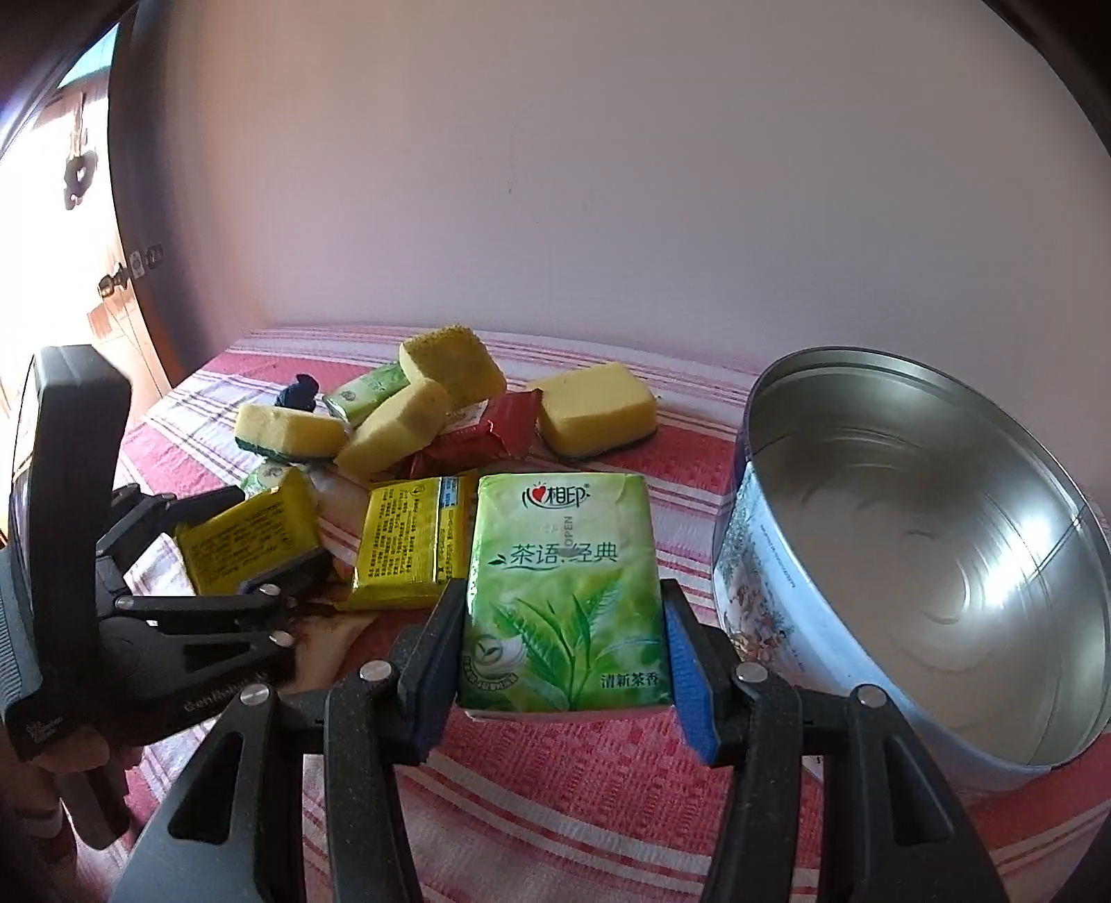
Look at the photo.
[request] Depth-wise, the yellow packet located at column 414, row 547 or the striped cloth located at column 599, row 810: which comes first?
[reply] the striped cloth
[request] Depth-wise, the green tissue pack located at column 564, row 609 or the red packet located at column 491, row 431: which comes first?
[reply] the green tissue pack
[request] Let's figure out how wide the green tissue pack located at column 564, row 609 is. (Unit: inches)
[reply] 2.0 in
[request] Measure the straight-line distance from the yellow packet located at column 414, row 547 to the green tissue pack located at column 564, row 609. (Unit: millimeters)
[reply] 107 mm
